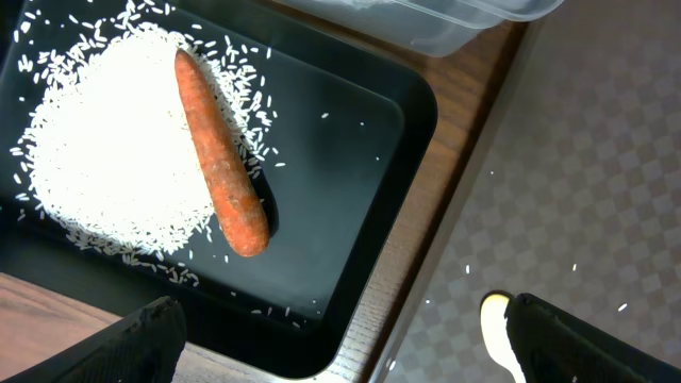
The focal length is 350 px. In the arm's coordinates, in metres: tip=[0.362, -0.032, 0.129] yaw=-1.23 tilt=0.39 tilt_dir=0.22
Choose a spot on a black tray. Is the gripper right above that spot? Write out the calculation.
Black tray: pixel (338, 187)
Going straight down, the gripper lands at: (331, 229)
Gap right in the image ≈ 0.004 m
Gap up in the image ≈ 0.027 m
Image right, in the arm's axes = (cos(yaw), sin(yaw)) = (cos(-1.23), sin(-1.23)) = (0.334, -0.942)
Image up, in the arm's axes = (-sin(yaw), cos(yaw)) = (0.942, 0.334)
Move = gap right · image right + gap up · image up = 0.004 · (0.334, -0.942) + 0.027 · (0.942, 0.334) = (0.027, 0.005) m
Goal = tip + move = (0.362, -0.032) + (0.027, 0.005) = (0.389, -0.027) m
Length of the move = √(0.027² + 0.005²) = 0.027 m
Lined up (within 0.02 m)? 0.027 ≥ 0.02, so no
